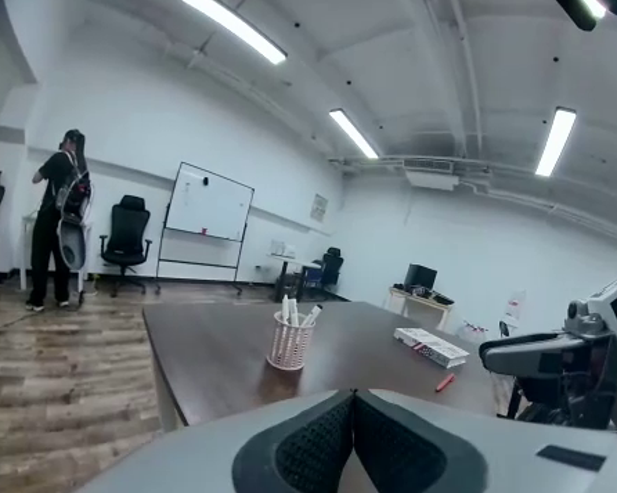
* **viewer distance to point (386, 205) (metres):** 4.54
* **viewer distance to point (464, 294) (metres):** 3.08
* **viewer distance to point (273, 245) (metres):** 3.78
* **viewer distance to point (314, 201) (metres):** 4.78
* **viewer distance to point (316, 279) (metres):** 4.27
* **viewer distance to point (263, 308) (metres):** 0.75
